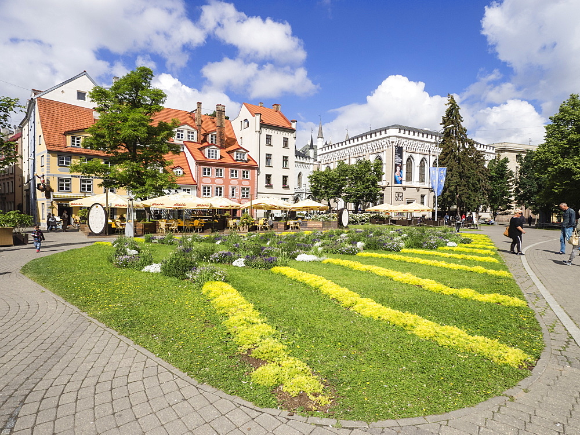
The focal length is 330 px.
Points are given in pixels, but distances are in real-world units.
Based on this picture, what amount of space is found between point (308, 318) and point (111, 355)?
320 centimetres

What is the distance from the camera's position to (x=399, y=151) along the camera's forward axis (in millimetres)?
57562

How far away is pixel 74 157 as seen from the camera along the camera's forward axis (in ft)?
116

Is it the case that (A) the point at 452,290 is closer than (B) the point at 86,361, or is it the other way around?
(B) the point at 86,361

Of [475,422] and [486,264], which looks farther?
[486,264]

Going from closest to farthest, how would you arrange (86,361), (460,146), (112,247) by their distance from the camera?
(86,361), (112,247), (460,146)

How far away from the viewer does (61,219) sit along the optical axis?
3206cm

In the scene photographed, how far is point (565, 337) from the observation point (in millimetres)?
5344

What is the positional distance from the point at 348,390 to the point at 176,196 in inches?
957

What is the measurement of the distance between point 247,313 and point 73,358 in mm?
2681

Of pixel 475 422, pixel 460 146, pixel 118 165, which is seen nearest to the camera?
pixel 475 422

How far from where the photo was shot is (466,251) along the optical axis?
15.5 m

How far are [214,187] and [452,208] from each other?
42870 millimetres

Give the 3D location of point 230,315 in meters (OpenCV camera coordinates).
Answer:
(-1.09, 1.80, 6.03)

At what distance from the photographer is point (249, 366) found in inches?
171

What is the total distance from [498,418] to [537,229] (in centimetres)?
4614

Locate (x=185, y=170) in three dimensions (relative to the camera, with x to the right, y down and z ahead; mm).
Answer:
(-13577, -6168, 42656)

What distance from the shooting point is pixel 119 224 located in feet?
79.2

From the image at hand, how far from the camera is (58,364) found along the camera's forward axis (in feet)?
15.0

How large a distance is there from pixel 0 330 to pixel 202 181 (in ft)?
124

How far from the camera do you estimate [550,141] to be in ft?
128

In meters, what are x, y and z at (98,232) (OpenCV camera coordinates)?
(-12.83, 1.01, 22.02)

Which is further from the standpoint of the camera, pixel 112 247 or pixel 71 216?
pixel 71 216
